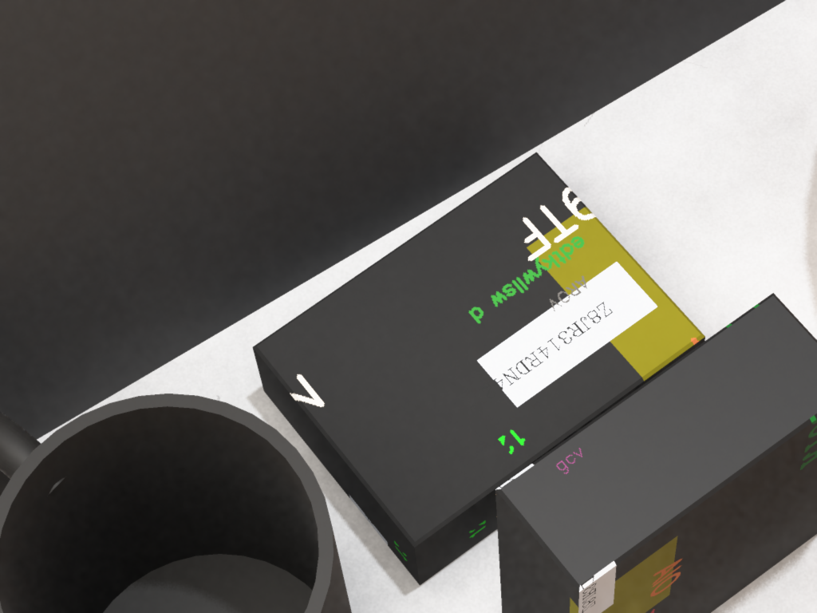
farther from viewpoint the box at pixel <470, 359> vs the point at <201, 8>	the box at pixel <470, 359>
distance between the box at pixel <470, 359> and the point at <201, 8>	123 mm
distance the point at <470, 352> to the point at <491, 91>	67 mm
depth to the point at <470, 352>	565 mm
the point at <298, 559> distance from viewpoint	552 mm
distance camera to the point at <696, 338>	564 mm
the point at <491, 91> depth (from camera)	583 mm
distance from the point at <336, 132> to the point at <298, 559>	101 mm
